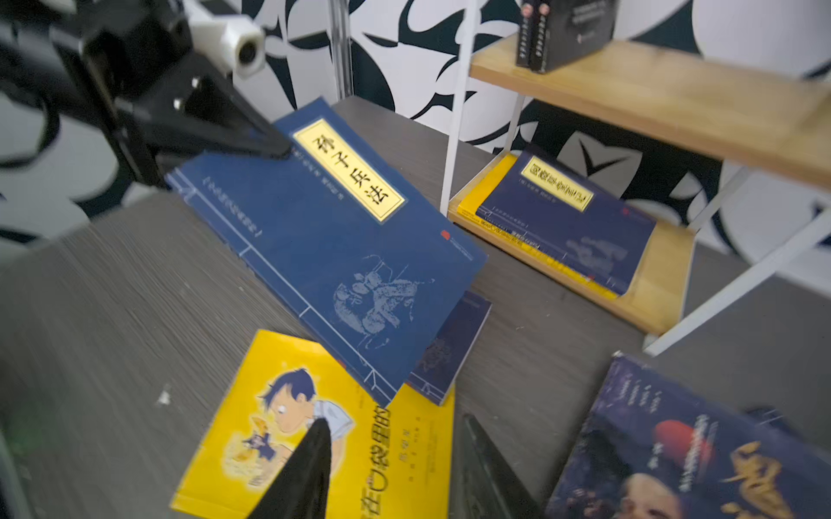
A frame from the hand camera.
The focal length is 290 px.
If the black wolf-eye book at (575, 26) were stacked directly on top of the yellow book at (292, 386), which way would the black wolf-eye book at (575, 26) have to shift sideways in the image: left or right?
left
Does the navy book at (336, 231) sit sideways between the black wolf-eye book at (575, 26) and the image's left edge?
yes
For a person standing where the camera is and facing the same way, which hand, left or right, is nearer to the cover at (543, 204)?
right
